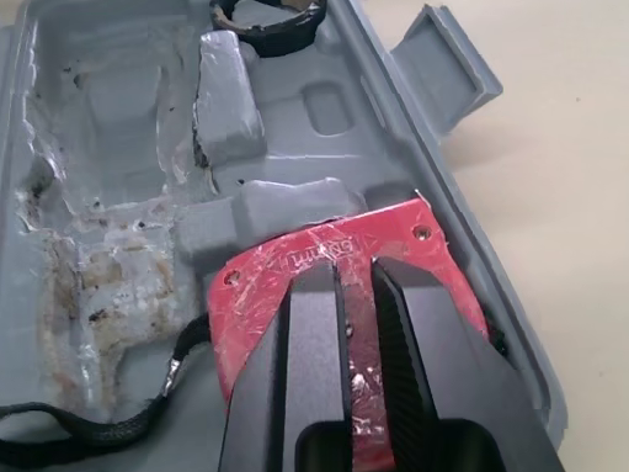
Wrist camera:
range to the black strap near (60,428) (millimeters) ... 103
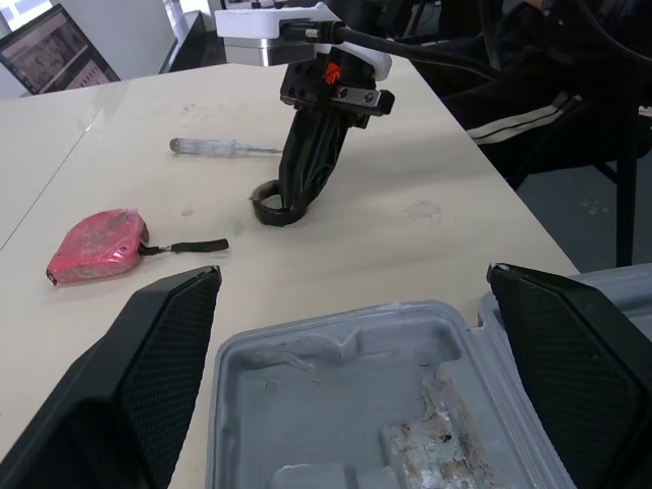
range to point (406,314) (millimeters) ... 203
